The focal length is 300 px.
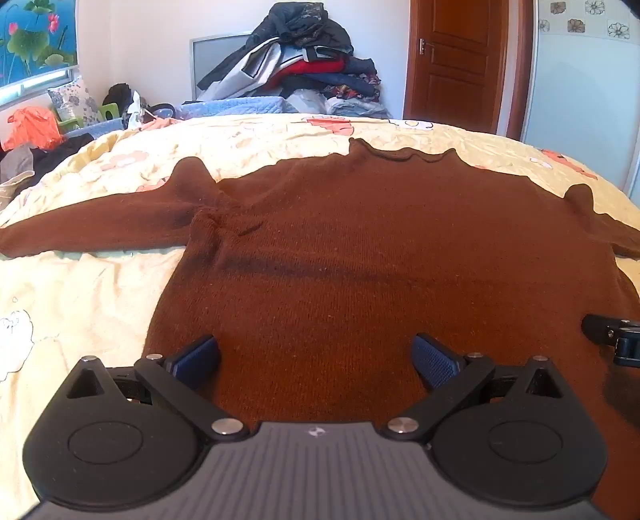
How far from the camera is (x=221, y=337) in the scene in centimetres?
14.9

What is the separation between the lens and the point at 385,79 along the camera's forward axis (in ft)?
6.843

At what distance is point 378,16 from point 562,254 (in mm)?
2573

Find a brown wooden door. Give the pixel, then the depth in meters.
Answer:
(456, 60), 1.893 meters

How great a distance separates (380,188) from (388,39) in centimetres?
246.1

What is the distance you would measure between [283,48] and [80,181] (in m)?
1.763

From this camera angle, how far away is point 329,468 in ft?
0.158

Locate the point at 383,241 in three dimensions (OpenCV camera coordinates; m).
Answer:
(0.048, -0.019, 0.212)

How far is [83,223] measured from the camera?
0.229 m

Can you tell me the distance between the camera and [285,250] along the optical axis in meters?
0.200

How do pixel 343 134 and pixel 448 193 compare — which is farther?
pixel 343 134

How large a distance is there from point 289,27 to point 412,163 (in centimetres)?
186.2

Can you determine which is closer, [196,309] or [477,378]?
[477,378]

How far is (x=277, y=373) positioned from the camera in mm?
136

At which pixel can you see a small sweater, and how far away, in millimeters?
(360, 248), 205 millimeters

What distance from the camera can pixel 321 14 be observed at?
5.199 feet

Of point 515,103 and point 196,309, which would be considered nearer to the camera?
point 196,309

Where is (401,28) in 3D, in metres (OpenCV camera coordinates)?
(0.705, -1.976, 1.798)

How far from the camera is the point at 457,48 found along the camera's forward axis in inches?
71.92
